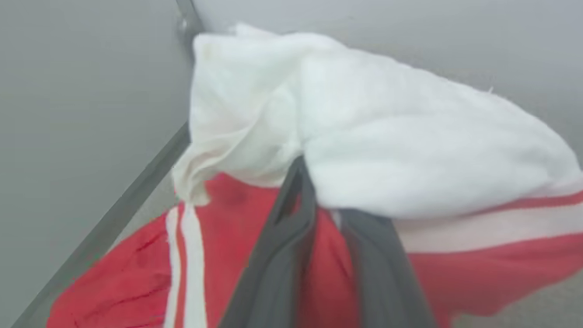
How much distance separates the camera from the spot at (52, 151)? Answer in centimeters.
It's about 53.2 cm away.
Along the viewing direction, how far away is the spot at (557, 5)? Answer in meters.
It's 0.372 m away.
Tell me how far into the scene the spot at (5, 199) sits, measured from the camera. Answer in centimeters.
That's 50.3 cm.
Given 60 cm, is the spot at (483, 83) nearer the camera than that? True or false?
True
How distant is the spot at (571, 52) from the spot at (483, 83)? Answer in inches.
About 4.6 in.
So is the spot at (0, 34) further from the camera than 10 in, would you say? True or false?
True
